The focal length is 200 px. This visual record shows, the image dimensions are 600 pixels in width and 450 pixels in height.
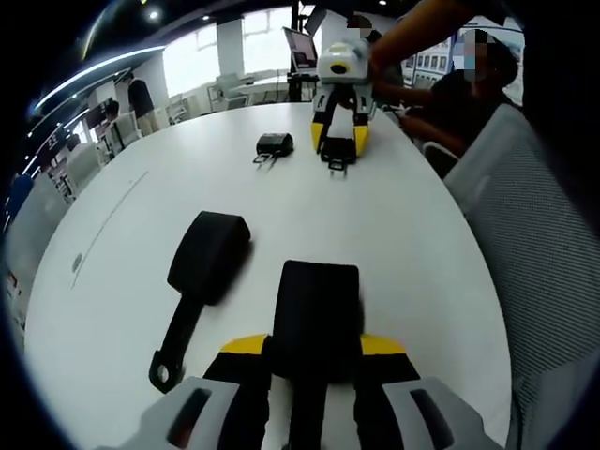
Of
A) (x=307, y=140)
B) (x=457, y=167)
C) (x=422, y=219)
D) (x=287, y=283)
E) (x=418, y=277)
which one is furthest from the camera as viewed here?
(x=307, y=140)

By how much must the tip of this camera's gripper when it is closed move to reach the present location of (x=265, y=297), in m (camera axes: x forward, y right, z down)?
(0.024, -0.035, -0.014)

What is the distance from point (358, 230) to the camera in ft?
0.59

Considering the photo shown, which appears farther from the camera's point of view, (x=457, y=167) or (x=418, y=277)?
(x=457, y=167)

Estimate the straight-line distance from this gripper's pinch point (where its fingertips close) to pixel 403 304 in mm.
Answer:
72

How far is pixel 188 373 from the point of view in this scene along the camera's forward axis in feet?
0.32

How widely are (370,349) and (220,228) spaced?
133 millimetres

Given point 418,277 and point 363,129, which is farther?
point 363,129

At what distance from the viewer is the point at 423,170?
259 mm

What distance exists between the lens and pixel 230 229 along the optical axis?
0.15 meters

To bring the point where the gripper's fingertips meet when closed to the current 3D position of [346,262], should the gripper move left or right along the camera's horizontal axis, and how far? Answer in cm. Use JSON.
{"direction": "right", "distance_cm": 2.8}

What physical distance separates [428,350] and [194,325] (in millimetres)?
175

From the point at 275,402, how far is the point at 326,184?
0.22 meters

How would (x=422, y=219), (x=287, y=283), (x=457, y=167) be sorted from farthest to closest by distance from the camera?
(x=457, y=167) → (x=422, y=219) → (x=287, y=283)

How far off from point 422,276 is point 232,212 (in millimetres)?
195

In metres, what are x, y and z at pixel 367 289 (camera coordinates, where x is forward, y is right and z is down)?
(0.143, 0.045, 0.039)

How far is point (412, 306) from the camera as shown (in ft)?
0.43

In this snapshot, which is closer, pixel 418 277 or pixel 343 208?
pixel 418 277

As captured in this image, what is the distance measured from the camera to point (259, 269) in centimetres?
15.5

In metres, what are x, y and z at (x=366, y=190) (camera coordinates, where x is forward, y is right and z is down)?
(0.218, 0.067, -0.055)

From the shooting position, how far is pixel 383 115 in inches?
18.41

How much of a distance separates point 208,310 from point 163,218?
5.82 inches

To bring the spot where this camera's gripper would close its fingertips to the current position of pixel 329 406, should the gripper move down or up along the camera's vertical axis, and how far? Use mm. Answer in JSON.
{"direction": "down", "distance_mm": 46}

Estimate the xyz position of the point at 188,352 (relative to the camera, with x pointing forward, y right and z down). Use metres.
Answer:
(0.109, -0.088, 0.084)

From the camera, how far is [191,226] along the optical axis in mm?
147

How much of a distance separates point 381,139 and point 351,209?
0.23m

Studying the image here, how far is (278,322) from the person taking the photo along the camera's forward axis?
9.8 cm
